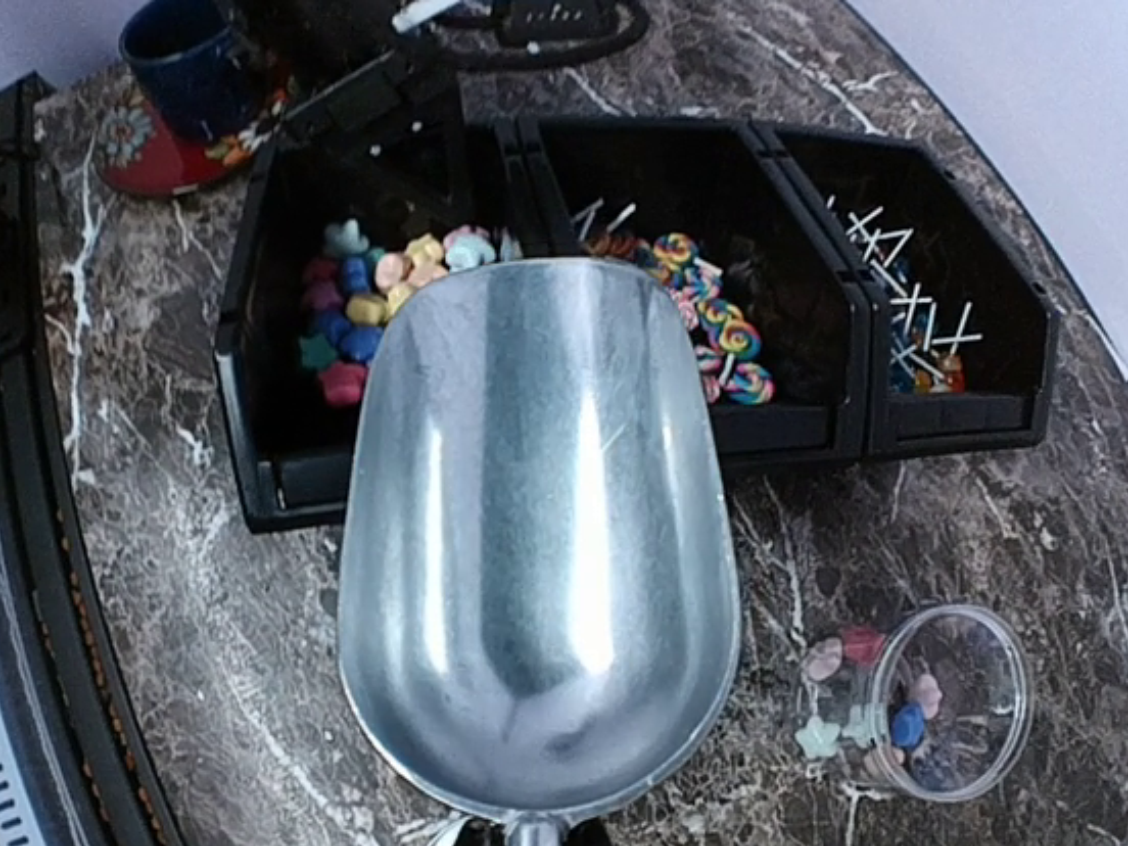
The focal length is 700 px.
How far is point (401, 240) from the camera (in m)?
0.33
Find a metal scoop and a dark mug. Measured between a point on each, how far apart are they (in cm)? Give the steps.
Metal scoop: at (540, 577), depth ≈ 11.7 cm
Dark mug: at (182, 56), depth ≈ 32.3 cm
Offset across the image ≈ 34.0 cm
Depth offset = 32.3 - 11.7 = 20.6 cm
Total distance = √(offset across the image² + depth offset²) = √(34.0² + 20.6²) = 39.8 cm
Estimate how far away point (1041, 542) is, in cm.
36.4
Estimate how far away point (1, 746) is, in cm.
30.3
